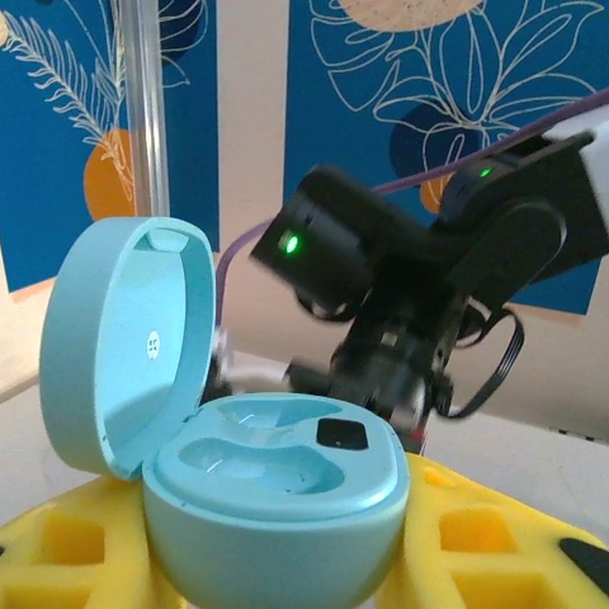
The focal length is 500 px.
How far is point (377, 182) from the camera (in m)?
0.672
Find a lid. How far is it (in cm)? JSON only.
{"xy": [126, 343], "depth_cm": 8.4}
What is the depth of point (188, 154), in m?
0.790
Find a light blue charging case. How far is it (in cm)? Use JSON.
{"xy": [267, 517], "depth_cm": 5.8}
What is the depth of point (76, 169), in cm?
70.0
